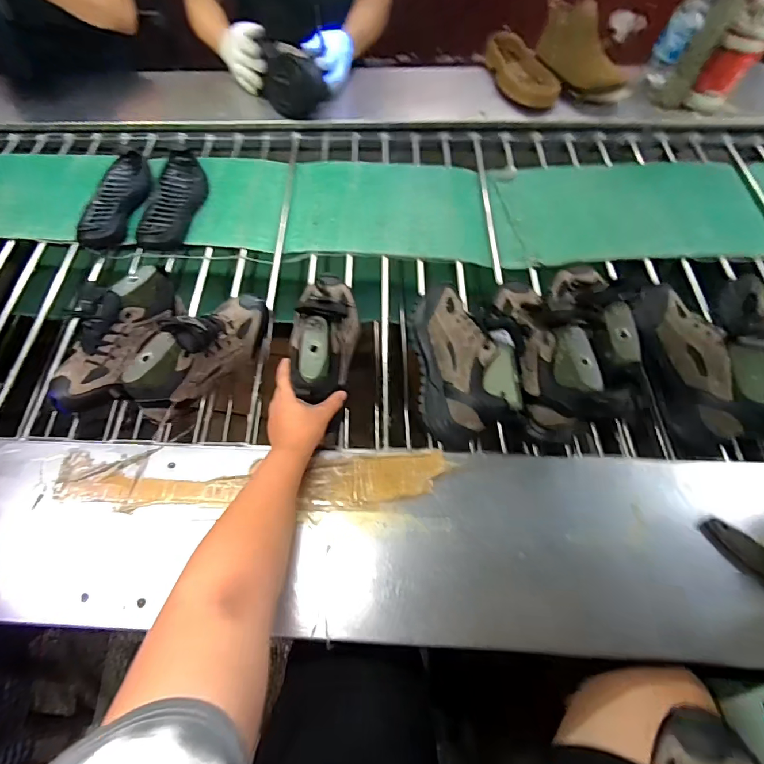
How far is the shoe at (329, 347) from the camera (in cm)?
66.7
